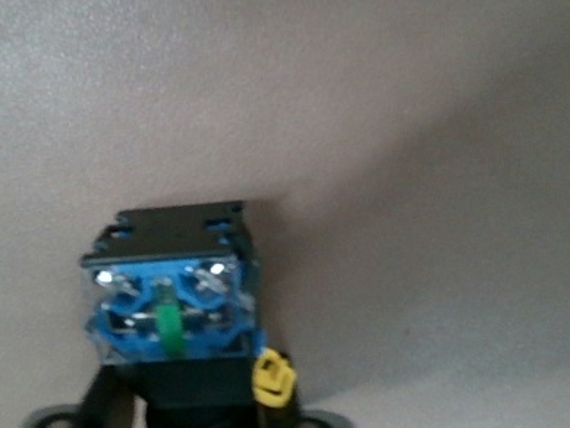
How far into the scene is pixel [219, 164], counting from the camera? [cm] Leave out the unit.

13.7

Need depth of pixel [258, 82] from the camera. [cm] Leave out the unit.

12.9

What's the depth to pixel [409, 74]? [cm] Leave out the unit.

12.8

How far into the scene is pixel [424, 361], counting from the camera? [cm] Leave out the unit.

16.1

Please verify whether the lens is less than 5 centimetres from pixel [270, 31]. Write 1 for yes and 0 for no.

0

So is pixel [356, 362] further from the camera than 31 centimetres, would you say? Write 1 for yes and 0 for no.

0

